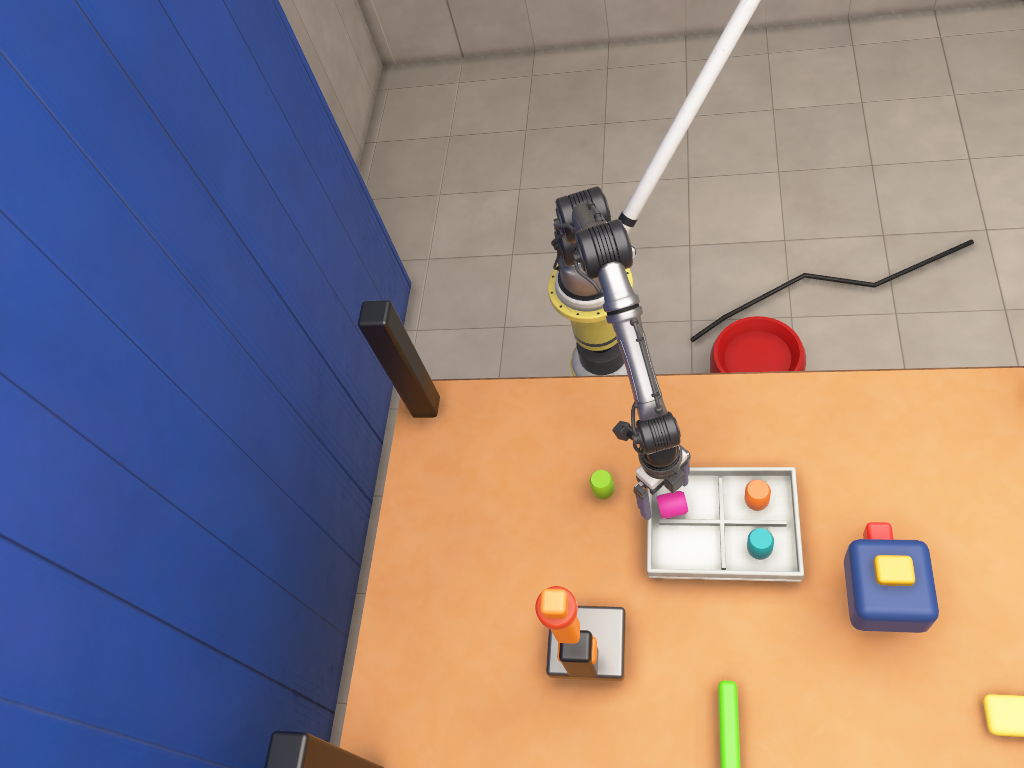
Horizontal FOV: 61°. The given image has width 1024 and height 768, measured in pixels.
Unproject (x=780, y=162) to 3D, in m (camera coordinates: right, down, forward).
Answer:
(0.922, -0.761, 3.012)

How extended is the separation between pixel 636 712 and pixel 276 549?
970 millimetres

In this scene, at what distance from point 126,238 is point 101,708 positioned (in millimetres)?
786

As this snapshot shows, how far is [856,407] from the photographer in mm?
1640

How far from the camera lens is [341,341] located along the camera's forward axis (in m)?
2.434

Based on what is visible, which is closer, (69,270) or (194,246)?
(69,270)

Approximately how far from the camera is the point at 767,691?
1.418 m

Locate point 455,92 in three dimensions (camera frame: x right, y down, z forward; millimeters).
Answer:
(-226, -1167, 3512)

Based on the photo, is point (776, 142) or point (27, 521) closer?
point (27, 521)

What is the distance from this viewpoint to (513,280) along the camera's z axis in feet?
9.742

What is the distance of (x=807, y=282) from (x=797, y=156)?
0.537m

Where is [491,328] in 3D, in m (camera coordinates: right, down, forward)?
(-0.067, -0.183, 2.884)

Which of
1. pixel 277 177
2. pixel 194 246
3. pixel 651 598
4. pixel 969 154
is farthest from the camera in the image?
pixel 969 154

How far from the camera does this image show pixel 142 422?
1552 millimetres

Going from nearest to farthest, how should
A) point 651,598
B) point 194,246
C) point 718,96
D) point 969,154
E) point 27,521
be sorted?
point 27,521
point 651,598
point 194,246
point 969,154
point 718,96

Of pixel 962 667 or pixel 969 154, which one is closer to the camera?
pixel 962 667

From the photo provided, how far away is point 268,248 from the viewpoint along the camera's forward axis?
202.7 centimetres

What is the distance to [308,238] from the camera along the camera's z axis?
2239 millimetres

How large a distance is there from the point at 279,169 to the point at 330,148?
33.1 cm

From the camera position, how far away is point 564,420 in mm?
1743

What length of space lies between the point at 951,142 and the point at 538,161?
4.593 feet

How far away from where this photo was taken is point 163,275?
1.623 m

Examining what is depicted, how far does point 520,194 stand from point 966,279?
4.867 feet
